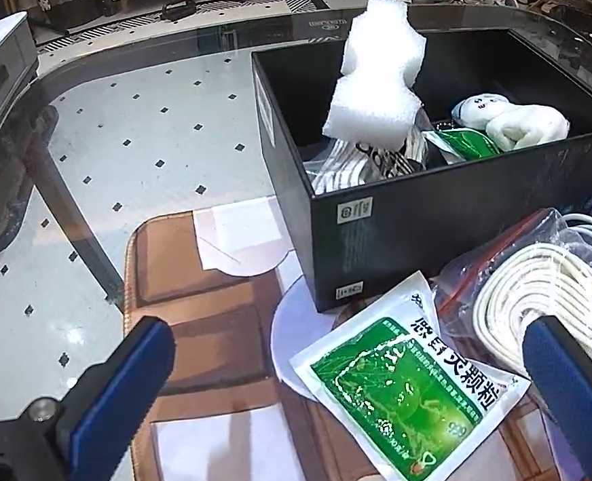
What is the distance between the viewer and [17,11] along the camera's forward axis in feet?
5.128

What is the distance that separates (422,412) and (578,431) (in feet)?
0.268

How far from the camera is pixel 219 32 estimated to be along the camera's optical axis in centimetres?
41.1

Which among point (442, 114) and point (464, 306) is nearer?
point (464, 306)

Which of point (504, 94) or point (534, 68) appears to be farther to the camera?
point (504, 94)

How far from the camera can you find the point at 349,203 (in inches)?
5.42

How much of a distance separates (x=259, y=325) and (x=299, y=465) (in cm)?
6.5

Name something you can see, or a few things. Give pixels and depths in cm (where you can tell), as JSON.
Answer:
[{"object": "white plush toy", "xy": [516, 121], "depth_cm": 20.1}, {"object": "glass table", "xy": [81, 168]}, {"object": "black box", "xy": [461, 182], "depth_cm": 14.5}]

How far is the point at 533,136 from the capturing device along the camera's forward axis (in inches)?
7.51

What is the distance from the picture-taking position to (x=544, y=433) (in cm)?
13.9

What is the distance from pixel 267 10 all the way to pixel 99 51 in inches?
51.04

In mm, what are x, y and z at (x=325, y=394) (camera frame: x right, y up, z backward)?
(10, -62, -159)

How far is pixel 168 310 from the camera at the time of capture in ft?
0.631

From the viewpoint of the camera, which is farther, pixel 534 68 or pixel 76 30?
pixel 76 30

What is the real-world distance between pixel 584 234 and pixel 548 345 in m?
0.113

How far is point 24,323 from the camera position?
21.4 cm

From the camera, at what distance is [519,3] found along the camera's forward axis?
5.012 ft

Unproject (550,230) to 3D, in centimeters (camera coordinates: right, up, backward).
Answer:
(11.1, 0.2, -15.9)
